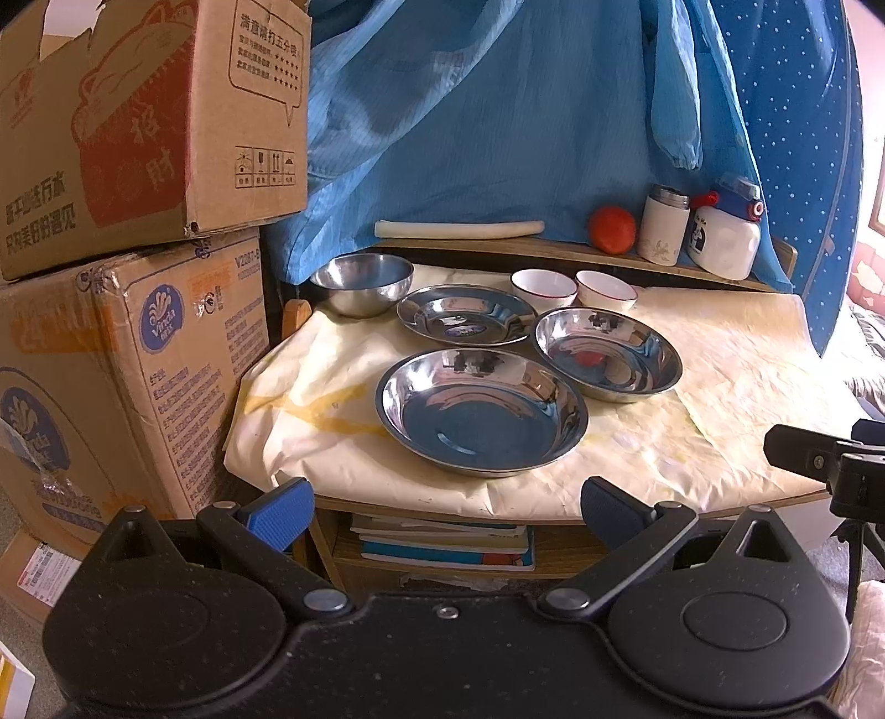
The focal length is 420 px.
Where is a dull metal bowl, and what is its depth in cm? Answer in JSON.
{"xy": [480, 413], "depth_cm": 34.7}
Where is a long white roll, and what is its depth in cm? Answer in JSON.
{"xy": [419, 230], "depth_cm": 51.1}
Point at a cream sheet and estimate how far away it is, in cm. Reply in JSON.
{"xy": [690, 445], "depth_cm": 32.9}
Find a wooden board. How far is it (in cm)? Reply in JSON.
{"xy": [514, 245], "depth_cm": 53.5}
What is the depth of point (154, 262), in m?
0.19
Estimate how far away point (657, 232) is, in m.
0.52
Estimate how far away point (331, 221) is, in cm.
41.2
